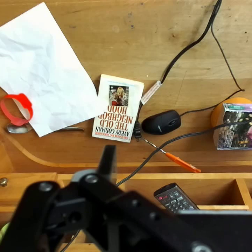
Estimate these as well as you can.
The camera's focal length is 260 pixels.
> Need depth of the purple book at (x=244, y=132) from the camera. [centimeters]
59.1
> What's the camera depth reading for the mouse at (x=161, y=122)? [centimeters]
66.0
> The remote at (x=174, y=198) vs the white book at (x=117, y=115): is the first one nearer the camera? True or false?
True.
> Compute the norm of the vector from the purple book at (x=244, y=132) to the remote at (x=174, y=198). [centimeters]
25.1
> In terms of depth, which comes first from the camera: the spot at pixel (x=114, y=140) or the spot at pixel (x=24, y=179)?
spot at pixel (x=24, y=179)
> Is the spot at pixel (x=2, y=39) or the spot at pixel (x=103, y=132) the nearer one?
spot at pixel (x=2, y=39)
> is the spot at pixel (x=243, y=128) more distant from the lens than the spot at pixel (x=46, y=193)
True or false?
True.
